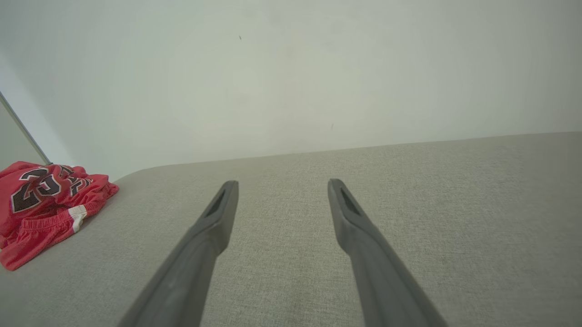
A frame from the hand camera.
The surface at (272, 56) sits 20 inches from the camera.
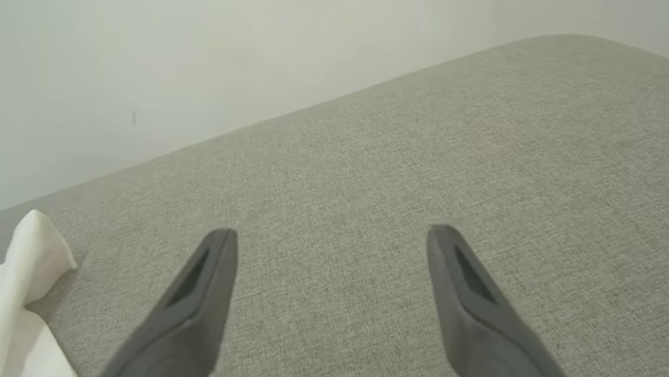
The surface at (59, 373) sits 8 inches from the camera.
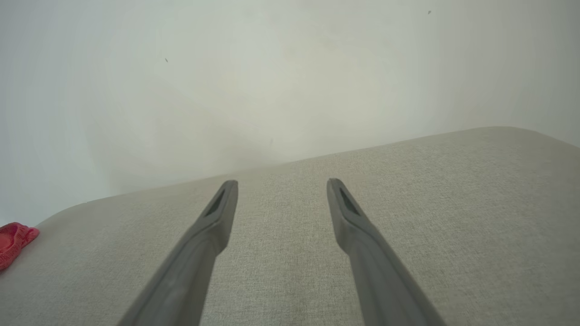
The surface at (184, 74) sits 20 inches from the camera.
